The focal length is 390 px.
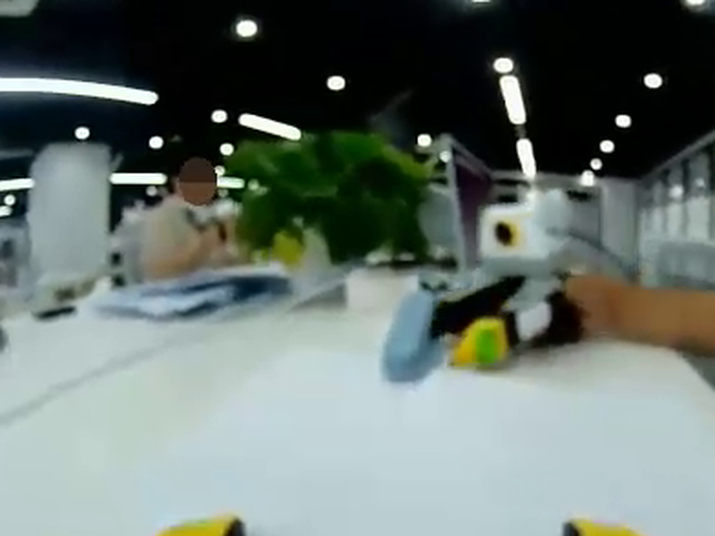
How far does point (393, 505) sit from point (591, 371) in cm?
21.4

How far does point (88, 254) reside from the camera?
420.6 cm

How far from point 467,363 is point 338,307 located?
0.288 m

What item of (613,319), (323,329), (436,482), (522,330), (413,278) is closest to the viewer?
(436,482)

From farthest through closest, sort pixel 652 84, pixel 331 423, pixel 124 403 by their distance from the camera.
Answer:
pixel 652 84 → pixel 124 403 → pixel 331 423

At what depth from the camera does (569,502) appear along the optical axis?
4.37 inches

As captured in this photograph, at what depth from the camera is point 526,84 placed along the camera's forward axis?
12.749ft

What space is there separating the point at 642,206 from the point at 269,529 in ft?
22.949

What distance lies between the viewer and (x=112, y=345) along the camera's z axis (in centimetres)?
37.2

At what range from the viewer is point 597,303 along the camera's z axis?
0.329 metres

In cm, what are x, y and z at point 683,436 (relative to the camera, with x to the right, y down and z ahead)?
(17.4, 8.3, 14.0)

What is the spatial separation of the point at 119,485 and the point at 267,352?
203 millimetres

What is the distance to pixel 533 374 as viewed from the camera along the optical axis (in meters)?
0.256

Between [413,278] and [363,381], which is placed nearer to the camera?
[363,381]

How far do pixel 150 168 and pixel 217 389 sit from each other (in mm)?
6347

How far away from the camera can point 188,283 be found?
0.592 metres

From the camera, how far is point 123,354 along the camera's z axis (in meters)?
0.335

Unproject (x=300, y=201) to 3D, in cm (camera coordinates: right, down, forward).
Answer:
(-7.9, -9.2, 52.7)

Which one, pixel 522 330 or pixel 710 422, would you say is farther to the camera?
pixel 522 330

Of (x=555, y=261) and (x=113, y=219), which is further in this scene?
(x=113, y=219)

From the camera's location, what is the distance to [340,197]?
1.632 feet

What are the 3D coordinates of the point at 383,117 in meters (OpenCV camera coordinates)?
(0.111, -0.781, 1.909)

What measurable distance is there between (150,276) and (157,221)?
213mm
